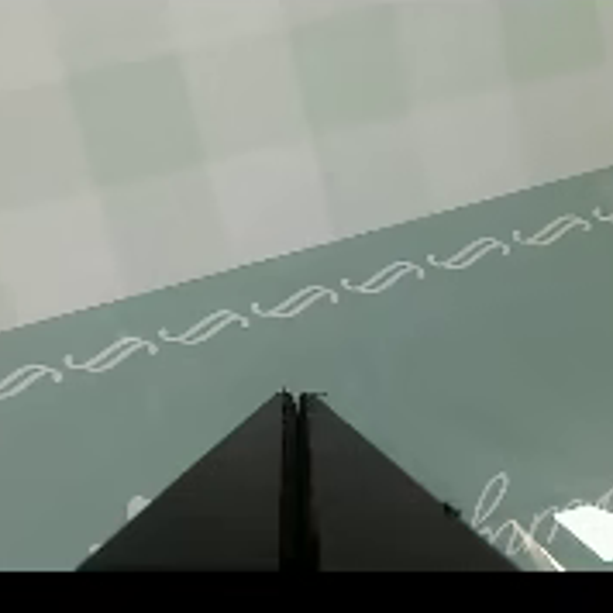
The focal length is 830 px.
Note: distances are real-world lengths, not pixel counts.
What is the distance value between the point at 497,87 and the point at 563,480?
0.527ft

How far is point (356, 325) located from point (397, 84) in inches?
3.54

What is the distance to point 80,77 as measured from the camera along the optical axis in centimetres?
27.6

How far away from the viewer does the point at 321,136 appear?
11.67 inches

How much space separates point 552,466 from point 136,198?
0.197 m

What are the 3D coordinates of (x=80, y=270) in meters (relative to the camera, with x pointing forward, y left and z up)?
(0.289, 0.079, 0.013)

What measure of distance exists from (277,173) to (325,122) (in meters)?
0.025

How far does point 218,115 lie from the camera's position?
28.8cm

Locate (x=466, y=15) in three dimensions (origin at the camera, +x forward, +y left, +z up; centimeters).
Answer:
(29.9, -5.8, 10.6)

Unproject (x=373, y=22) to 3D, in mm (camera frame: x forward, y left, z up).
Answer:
(293, -24, 101)

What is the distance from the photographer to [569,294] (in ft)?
1.073

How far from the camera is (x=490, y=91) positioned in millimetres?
306

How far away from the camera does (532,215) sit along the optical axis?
0.318 metres

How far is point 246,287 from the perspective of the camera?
30.2cm

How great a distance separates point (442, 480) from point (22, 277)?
17.8 cm

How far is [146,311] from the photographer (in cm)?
29.6

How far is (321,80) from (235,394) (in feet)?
0.388

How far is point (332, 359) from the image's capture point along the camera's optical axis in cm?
31.3
